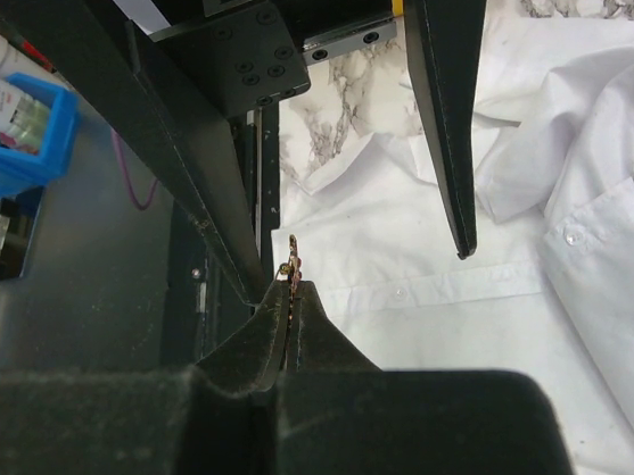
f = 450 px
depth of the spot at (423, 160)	44.2 centimeters.
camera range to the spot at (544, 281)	35.8 centimeters.
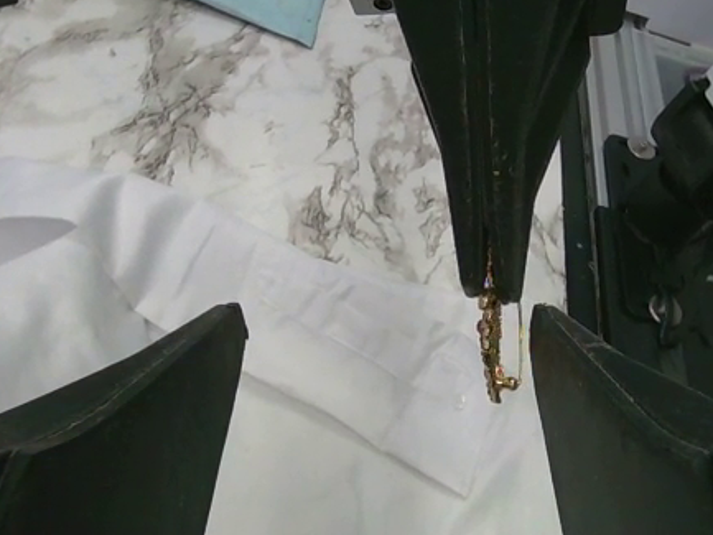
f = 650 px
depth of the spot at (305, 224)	47.8 centimeters.
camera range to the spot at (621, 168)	57.8 centimeters.
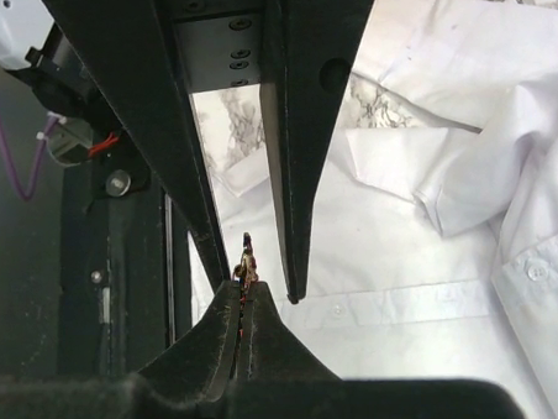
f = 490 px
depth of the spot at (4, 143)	58.9 centimeters.
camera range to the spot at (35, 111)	59.2 centimeters.
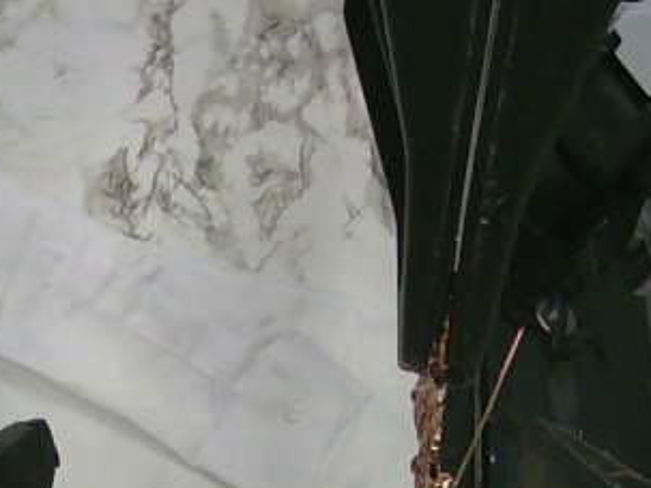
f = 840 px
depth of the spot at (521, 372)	52.3 centimeters.
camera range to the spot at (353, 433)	45.3 centimeters.
